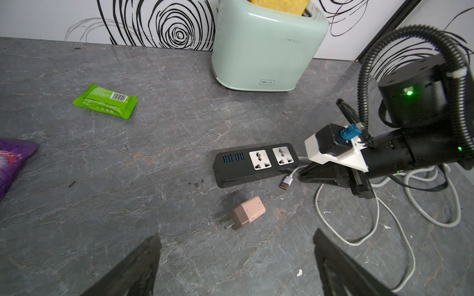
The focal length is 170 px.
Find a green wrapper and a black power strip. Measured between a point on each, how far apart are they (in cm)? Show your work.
Green wrapper: at (101, 100), depth ≈ 28.8 cm
Black power strip: at (244, 165), depth ≈ 28.0 cm
Difference in the image plane ≈ 27.0 cm
Depth difference = 28.8 - 28.0 = 0.8 cm
Distance = sqrt(difference in the image plane^2 + depth difference^2) = sqrt(27.0^2 + 0.8^2) = 27.0 cm
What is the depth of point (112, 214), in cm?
22.6
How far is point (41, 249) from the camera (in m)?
0.192
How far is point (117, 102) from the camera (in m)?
0.292
